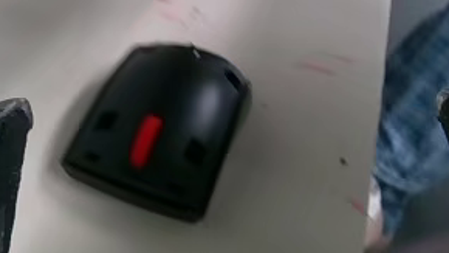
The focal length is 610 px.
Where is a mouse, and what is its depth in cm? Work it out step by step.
Position in the image: (152, 140)
Edge pixels: (96, 97), (227, 151)
Apparent size = √((227 − 96)² + (151 − 97)²) = 142 px
True size ≈ 5.5 cm
Distance from the camera = focal length × true size / apparent size = 610 × 5.5 / 142 = 23.6 cm
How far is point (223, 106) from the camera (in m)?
0.248
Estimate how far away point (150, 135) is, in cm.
22.3
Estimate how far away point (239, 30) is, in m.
0.346
